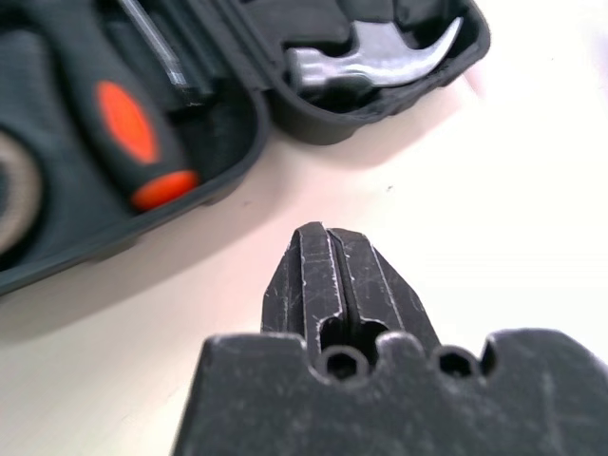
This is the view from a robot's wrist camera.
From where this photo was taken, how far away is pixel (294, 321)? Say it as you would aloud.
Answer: Six centimetres
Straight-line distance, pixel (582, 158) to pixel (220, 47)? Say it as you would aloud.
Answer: Twenty-three centimetres
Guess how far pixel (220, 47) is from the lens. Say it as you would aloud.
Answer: Fifteen centimetres
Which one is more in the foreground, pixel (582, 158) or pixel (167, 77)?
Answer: Pixel (167, 77)
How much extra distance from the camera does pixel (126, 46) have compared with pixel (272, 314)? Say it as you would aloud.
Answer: Eight centimetres
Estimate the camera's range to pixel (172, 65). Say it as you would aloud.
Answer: Fifteen centimetres
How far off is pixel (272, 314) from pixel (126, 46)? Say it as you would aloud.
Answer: Thirteen centimetres
